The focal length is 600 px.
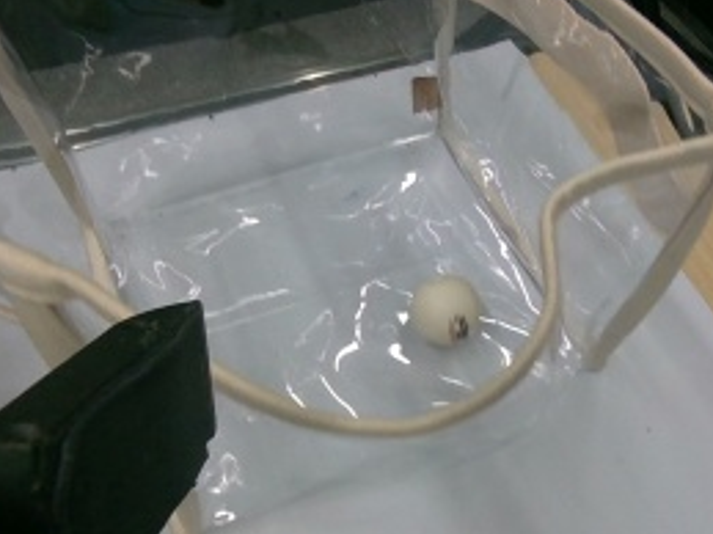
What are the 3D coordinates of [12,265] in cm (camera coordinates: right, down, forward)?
(-7.1, 0.0, 13.5)

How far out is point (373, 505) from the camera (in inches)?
11.80

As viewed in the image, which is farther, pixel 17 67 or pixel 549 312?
pixel 17 67

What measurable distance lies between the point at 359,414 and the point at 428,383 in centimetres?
4.2

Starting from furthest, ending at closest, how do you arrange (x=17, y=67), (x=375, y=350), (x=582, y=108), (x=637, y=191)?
1. (x=582, y=108)
2. (x=375, y=350)
3. (x=17, y=67)
4. (x=637, y=191)

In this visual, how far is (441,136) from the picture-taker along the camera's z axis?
0.428 metres

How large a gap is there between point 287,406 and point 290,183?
0.301 m

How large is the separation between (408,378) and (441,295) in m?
0.051

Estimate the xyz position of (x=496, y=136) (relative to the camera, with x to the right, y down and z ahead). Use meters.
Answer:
(0.103, -0.095, 0.429)

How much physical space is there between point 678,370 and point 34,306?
328 millimetres

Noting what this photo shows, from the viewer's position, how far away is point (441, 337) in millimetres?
341

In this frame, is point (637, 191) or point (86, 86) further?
point (86, 86)

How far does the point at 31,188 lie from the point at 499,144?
31.1 centimetres

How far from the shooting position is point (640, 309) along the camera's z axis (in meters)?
0.253

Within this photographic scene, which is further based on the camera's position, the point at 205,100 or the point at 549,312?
the point at 205,100

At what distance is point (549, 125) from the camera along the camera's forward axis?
1.426 feet

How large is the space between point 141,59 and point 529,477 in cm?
31.4

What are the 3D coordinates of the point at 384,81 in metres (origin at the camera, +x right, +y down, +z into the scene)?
(0.022, -0.139, 0.454)

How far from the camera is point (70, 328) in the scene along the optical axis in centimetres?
14.3

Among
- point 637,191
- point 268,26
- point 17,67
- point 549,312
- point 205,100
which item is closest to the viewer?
point 549,312

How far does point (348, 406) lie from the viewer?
32.9 centimetres

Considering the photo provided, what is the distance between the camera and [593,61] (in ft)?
0.763

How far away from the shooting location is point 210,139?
16.85 inches
